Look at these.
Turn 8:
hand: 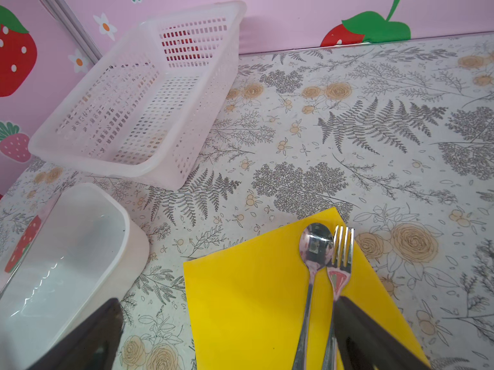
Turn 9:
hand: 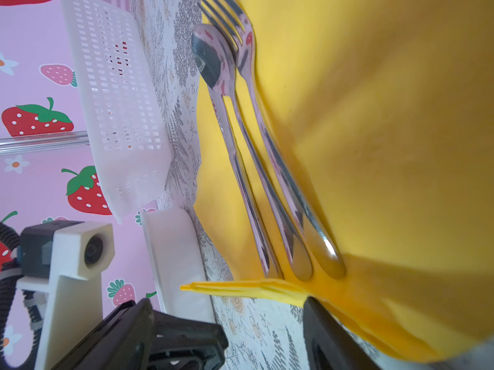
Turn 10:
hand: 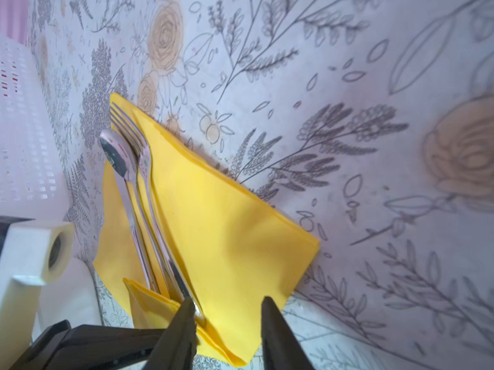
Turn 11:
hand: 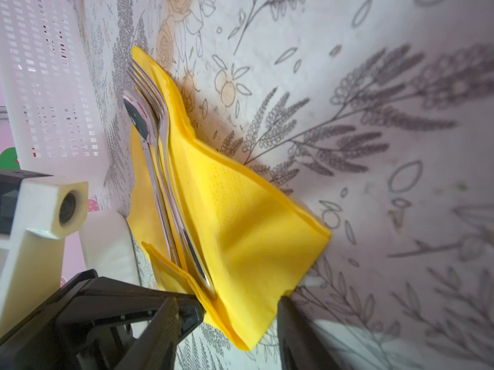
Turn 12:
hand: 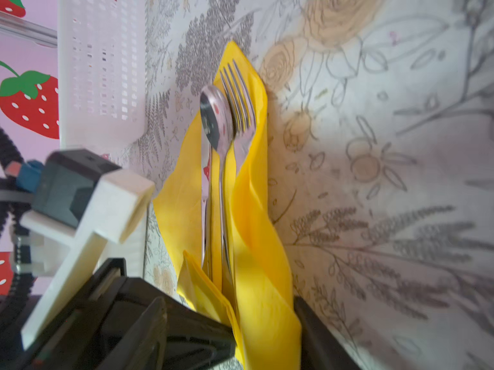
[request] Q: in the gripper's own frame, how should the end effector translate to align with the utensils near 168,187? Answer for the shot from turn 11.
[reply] Roughly 45mm to the left and 11mm up.
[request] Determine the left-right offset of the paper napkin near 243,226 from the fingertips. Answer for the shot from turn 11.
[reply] Looks like 9mm to the right.
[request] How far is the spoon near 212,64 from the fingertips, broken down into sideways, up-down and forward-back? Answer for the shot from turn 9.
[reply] Move 8mm to the left, 91mm up and 98mm forward.
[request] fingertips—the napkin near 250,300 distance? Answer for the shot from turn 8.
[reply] Approximately 156mm.
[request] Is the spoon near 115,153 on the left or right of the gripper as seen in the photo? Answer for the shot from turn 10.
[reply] The spoon near 115,153? left.
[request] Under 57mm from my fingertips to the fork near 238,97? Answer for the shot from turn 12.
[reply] no
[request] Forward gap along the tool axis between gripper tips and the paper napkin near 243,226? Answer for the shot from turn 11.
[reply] Something like 21mm.
